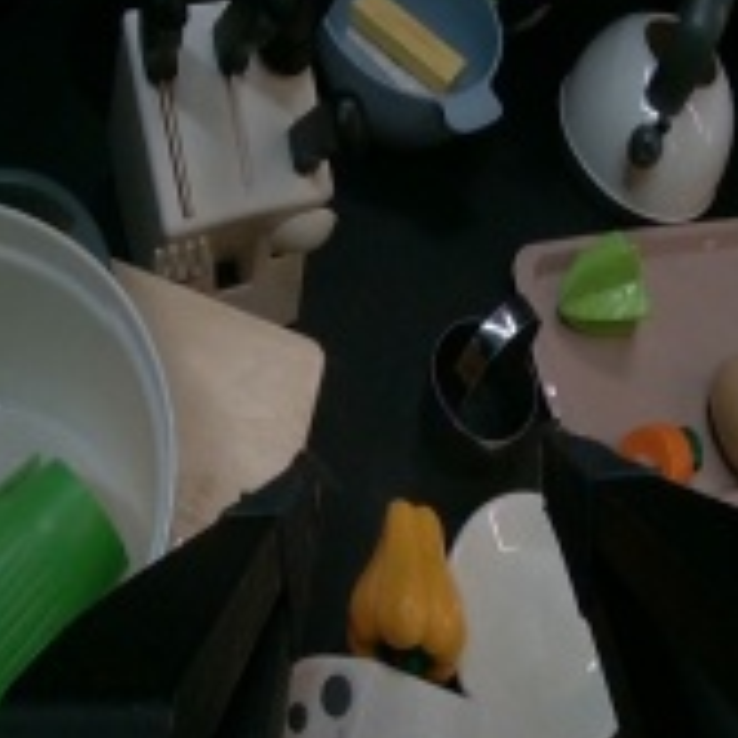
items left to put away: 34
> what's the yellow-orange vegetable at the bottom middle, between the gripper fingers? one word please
pepper
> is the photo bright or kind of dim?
pretty dim
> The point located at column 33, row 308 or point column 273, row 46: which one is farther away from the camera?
point column 273, row 46
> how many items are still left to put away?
34 items
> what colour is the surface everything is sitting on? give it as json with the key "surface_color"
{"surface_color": "black"}
